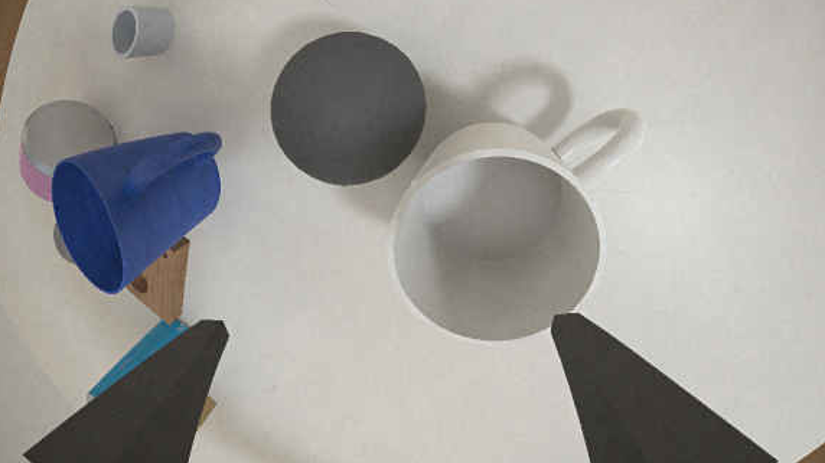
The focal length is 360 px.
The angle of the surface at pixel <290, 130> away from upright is 67°.
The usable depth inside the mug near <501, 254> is 6.7 cm.
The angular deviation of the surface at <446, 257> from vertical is 1°.
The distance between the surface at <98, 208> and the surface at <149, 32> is 11.5 cm.
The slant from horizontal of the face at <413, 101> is 70°.
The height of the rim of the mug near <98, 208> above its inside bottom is 9.0 cm.
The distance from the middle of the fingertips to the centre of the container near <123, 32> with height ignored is 21.9 cm.
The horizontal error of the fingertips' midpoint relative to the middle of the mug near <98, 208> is 17.2 cm.
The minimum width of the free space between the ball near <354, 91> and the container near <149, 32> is 11.5 cm.
